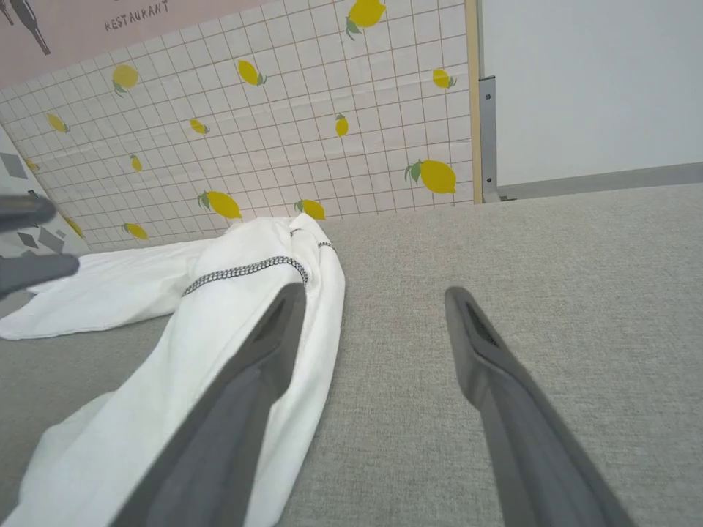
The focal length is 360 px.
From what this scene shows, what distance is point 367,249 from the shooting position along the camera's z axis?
0.33 m

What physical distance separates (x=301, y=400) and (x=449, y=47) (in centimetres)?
74.7

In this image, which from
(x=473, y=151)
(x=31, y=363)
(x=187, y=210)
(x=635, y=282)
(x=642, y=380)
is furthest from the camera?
(x=187, y=210)

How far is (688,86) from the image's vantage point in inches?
31.16

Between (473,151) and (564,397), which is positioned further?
(473,151)

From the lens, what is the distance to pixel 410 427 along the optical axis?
0.17 metres

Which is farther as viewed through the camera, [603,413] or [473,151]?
[473,151]

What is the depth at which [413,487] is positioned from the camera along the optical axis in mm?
153

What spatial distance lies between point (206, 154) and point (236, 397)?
985mm

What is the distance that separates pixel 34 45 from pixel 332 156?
0.77 metres

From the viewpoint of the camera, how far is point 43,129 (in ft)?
3.22

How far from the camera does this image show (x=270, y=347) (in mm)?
83

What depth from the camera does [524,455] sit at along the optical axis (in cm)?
6.1

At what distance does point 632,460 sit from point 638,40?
3.308ft

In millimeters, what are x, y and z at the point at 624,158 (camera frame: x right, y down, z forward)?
(720, -277, 911)

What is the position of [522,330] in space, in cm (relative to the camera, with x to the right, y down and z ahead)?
(10.0, 3.9, 20.8)

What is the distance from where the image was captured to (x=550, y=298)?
22.5cm

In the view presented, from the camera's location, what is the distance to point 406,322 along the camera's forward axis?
0.766ft

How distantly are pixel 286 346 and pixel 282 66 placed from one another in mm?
836

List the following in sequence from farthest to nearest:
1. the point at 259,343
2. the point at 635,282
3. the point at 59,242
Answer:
the point at 59,242 > the point at 635,282 > the point at 259,343

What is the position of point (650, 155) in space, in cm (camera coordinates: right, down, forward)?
(78.1, -28.2, 89.5)

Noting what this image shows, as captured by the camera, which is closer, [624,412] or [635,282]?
[624,412]

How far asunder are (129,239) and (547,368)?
1.25 m
